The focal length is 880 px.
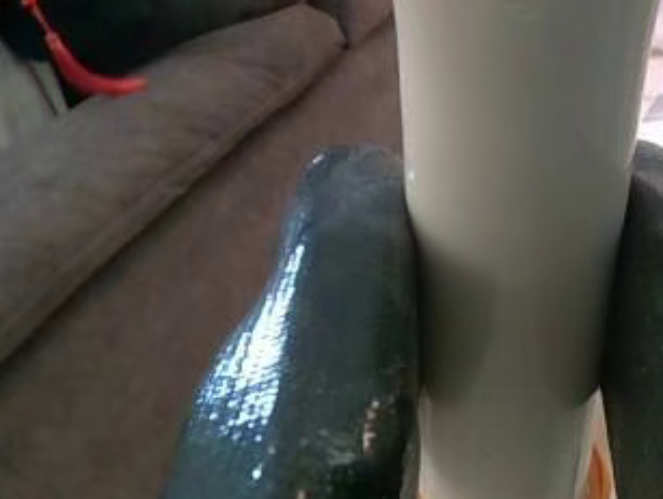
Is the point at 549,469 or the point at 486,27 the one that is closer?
the point at 486,27

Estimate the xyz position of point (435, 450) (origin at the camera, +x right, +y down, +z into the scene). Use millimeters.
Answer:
(11, 21, 97)

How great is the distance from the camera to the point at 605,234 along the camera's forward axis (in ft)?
0.248

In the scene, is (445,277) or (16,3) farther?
(16,3)

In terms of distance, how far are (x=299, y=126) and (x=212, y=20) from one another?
14.4 cm

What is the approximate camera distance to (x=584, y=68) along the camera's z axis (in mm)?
67

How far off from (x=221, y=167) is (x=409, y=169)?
0.774 metres

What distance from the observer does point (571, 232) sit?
0.074 meters

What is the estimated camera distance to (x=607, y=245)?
7.6 cm

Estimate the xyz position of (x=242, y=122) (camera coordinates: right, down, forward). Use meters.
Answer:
(-0.083, -0.122, 0.850)

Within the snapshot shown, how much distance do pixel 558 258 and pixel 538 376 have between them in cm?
1.5

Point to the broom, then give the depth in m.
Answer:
(532, 35), 0.062 m

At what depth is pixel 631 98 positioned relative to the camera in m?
0.080

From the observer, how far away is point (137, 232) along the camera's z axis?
0.802 meters

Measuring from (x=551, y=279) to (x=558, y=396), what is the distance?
0.056 feet

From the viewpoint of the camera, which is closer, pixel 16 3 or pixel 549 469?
pixel 549 469

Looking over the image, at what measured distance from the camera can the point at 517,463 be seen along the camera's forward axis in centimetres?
9.5

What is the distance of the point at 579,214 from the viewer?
0.241 feet
